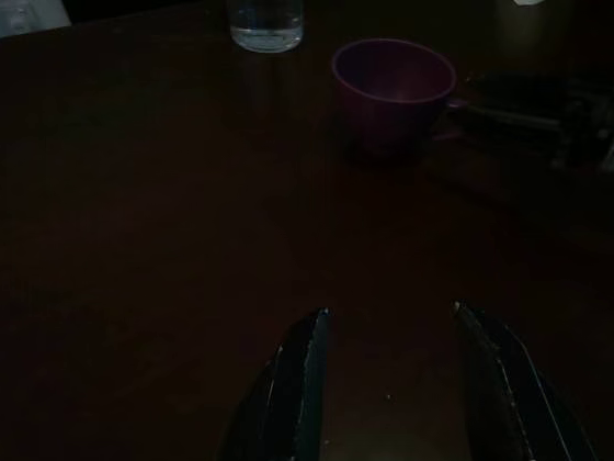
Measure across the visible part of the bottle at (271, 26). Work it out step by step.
Physical size ≈ 7.1 cm
Opposite edges: (230, 26), (302, 26)
Apparent size = 302 - 230 = 72 px
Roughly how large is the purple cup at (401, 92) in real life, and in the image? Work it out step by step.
Physical size ≈ 8.7 cm
Opposite edges: (339, 103), (455, 83)
Apparent size = √((455 - 339)² + (103 - 83)²) = 118 px
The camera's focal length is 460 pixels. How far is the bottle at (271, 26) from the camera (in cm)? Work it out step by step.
Distance from the camera = focal length × physical size / apparent size = 460 × 7.1 / 72 = 45.4 cm
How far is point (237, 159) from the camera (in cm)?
35.7
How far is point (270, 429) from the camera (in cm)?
7.0
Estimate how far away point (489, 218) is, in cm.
32.6
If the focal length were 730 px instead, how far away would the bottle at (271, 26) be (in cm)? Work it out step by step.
Distance from the camera = focal length × physical size / apparent size = 730 × 7.1 / 72 = 72.0 cm
